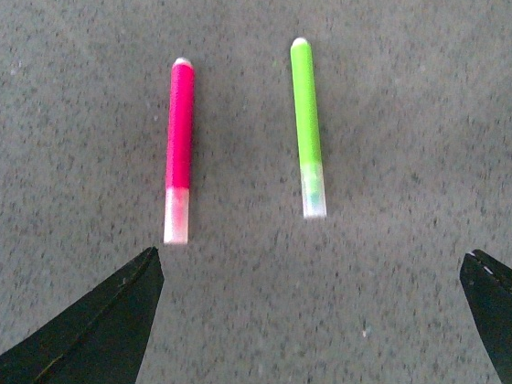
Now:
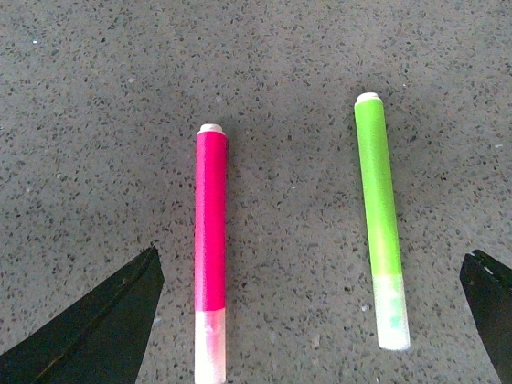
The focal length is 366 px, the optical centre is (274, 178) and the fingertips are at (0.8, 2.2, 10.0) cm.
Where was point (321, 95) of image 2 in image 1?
[268, 45]
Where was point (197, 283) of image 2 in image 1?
[167, 174]
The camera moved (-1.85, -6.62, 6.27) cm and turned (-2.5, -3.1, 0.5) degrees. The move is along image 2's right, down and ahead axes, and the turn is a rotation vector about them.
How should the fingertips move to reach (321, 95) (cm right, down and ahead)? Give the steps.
Match in image 1: (268, 45)
Lens distortion: small
With the camera's turn undone = (268, 45) rotated by (2.5, 3.1, -0.5) degrees = (287, 27)
Shift in y = 27 − 95 = -68 px
Pixels from centre = 27 − 178 = -151 px
Depth = (focal length × move down − pixels from centre × move ahead) ÷ shift = (366 × (-6.62) − (-151) × 6.27) ÷ (-68) = (-2422.92 − (-946.77)) ÷ (-68) = -1476.15 ÷ (-68) = 21.7 cm
Right of the camera = (x − centre x) × depth ÷ focal length = (321 − 274) × 21.7 ÷ 366 = 2.8 cm
Down from the camera = (y − centre y) × depth ÷ focal length = (95 − 178) × 21.7 ÷ 366 = -4.9 cm
From the fingertips = (right, down, depth) − fingertips = (2.8, -4.9, 21.7) − (0.8, 2.2, 10.0) = (2.0, -7.1, 11.7) cm
Is that point where the fingertips would close? no
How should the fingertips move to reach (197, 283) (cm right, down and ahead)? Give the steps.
Match in image 1: (167, 174)
Lens distortion: small
With the camera's turn undone = (167, 174) rotated by (2.5, 3.1, -0.5) degrees = (188, 159)
Shift in y = 159 − 283 = -124 px
Pixels from centre = 159 − 178 = -19 px
Depth = (focal length × move down − pixels from centre × move ahead) ÷ shift = (366 × (-6.62) − (-19) × 6.27) ÷ (-124) = (-2422.92 − (-119.13)) ÷ (-124) = -2303.79 ÷ (-124) = 18.6 cm
Right of the camera = (x − centre x) × depth ÷ focal length = (197 − 274) × 18.6 ÷ 366 = -3.9 cm
Down from the camera = (y − centre y) × depth ÷ focal length = (283 − 178) × 18.6 ÷ 366 = 5.3 cm
From the fingertips = (right, down, depth) − fingertips = (-3.9, 5.3, 18.6) − (0.8, 2.2, 10.0) = (-4.7, 3.1, 8.6) cm
Is that point where the fingertips would close? no
